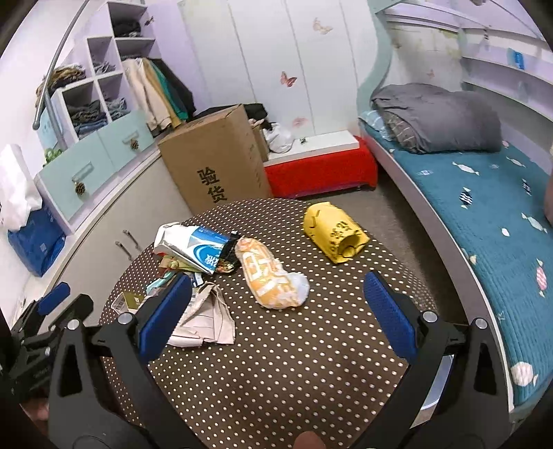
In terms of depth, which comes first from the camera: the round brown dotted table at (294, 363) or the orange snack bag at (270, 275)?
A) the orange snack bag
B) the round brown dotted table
B) the round brown dotted table
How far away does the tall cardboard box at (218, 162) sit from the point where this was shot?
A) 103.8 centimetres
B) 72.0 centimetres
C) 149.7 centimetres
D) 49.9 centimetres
A) 103.8 centimetres
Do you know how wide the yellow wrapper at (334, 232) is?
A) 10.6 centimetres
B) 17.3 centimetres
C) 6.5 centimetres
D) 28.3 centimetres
C) 6.5 centimetres
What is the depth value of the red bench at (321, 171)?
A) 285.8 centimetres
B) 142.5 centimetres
B) 142.5 centimetres
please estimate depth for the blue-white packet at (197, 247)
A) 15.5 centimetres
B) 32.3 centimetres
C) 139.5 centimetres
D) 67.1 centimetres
B) 32.3 centimetres
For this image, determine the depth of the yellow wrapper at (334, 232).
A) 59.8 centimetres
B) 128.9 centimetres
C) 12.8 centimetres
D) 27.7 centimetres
D) 27.7 centimetres
